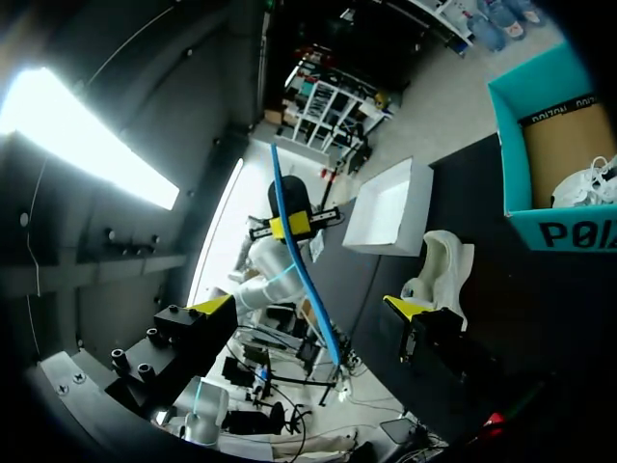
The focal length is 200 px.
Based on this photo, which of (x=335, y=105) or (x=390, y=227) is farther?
(x=335, y=105)

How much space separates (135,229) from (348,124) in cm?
478.3

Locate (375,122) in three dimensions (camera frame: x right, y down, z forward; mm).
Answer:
(1223, -1979, 3337)

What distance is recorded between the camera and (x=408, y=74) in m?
2.68

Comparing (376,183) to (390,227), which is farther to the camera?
(376,183)

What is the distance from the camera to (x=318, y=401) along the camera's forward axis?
1862 mm

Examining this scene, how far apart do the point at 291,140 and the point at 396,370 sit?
540.3 centimetres

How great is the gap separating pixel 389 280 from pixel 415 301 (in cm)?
32.4

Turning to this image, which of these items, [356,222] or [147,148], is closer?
[356,222]

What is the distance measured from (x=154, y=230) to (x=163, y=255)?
21.03 inches

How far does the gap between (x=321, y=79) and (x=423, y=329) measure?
362.9 cm

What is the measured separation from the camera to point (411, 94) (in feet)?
8.12

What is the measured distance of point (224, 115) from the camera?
4.25 m

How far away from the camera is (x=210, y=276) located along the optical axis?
4.62 m

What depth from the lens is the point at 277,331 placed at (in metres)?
2.06

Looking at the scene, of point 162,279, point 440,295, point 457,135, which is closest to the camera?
point 440,295

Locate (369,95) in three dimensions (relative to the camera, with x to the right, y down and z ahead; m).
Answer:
(0.989, -2.190, 2.793)

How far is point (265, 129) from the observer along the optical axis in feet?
16.50

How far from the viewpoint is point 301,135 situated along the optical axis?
16.586 ft

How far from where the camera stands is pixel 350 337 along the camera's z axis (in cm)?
69.3

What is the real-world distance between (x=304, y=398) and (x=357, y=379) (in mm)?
1405

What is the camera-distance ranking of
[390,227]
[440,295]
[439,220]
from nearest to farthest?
[440,295] < [439,220] < [390,227]

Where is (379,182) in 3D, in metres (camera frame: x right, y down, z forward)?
(0.288, -0.187, 0.806)
